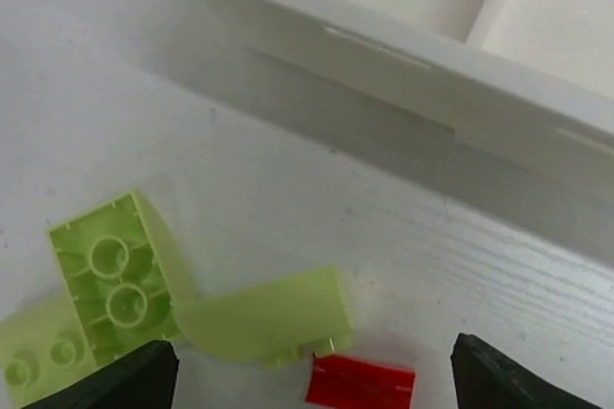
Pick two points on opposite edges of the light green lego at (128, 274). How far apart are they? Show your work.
Actual span: about 3.5 cm
Opposite edges: (71, 296), (182, 255)
Apparent span = sqrt((182 - 71)^2 + (296 - 255)^2) = 118 px
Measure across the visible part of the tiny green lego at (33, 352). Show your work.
Actual span: about 2.8 cm
Opposite edges: (0, 366), (81, 332)
Apparent span = sqrt((81 - 0)^2 + (366 - 332)^2) = 88 px
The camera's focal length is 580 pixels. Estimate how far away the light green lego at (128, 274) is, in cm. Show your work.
Depth = focal length * actual span / apparent span = 580 * 3.5 / 118 = 17.2 cm
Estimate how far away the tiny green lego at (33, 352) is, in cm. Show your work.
Depth = focal length * actual span / apparent span = 580 * 2.8 / 88 = 18.5 cm
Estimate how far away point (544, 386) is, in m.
0.106
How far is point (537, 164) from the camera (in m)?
0.172
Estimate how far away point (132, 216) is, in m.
0.175
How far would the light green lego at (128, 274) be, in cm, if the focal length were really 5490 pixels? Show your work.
Depth = focal length * actual span / apparent span = 5490 * 3.5 / 118 = 162.8 cm
